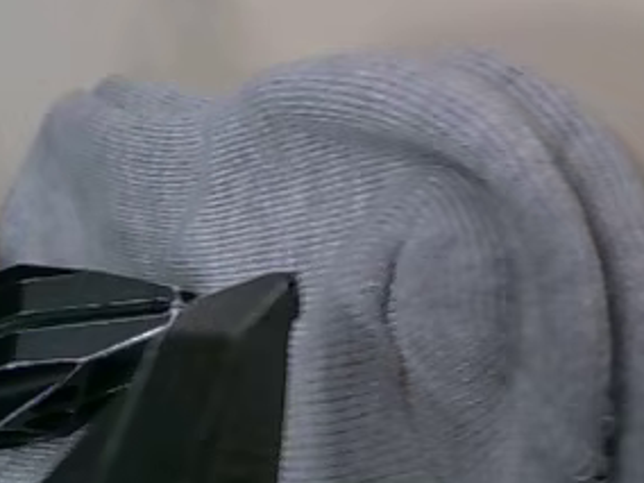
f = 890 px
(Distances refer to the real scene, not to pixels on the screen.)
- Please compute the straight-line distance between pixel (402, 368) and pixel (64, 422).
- 9.1 centimeters
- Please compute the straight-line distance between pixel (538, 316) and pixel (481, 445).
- 1.7 centimeters
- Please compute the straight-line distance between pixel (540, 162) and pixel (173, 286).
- 8.6 centimeters
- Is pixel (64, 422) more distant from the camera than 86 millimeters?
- Yes
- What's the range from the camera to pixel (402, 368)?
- 10.8 centimeters
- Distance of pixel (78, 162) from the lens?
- 19.9 centimeters
